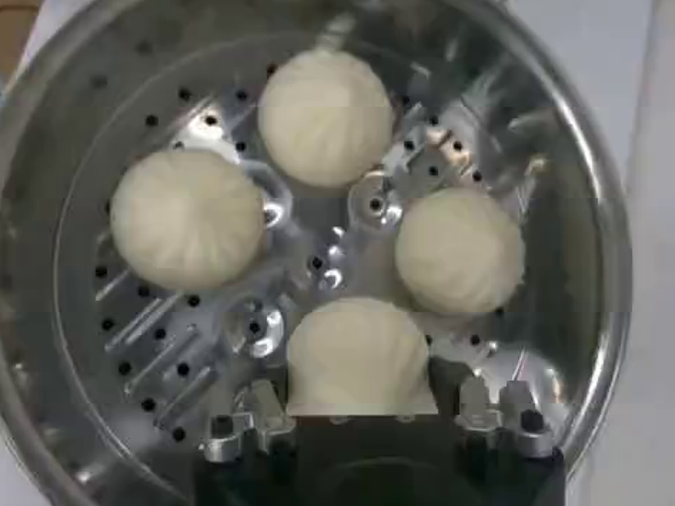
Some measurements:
Query: how far away is the spot at (123, 285) from the camera in this shot
No need to be exact.
Result: 0.25 metres.
Query: how far away is the spot at (356, 64) from the camera in this shot
No need to be exact.
Result: 0.25 metres.
Query: how far away is the spot at (650, 200) from the camera in this shot
No need to be exact.
Result: 0.47 metres.
Query: how far away is the spot at (465, 361) from the camera in this shot
No need to be exact.
Result: 0.28 metres.
Query: how far away is the spot at (461, 298) from the camera in this shot
No need to be exact.
Result: 0.25 metres.
